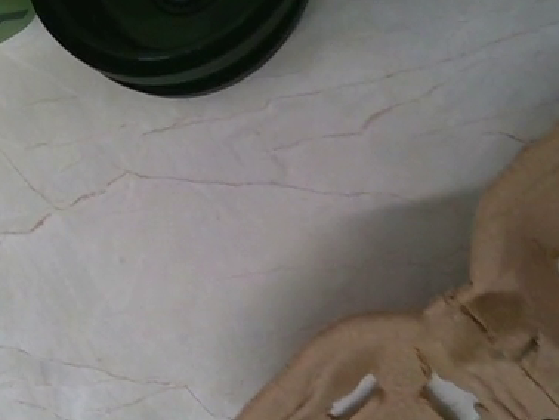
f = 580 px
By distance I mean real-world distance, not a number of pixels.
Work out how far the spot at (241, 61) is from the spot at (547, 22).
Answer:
94 mm
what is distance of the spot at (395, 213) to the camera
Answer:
200 mm
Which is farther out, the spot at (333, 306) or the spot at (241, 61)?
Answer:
the spot at (333, 306)
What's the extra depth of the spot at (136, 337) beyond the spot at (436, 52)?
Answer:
33 mm
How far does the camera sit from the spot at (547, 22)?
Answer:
185 mm
